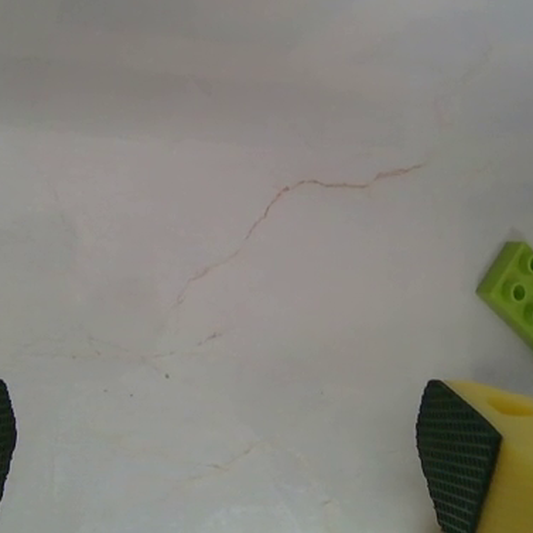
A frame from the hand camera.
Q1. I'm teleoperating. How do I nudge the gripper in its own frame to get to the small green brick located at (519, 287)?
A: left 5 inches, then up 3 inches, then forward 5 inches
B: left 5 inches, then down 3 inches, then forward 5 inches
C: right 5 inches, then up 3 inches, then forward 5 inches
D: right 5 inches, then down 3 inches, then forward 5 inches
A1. D

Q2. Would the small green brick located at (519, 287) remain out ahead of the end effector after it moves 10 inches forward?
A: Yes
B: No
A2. B

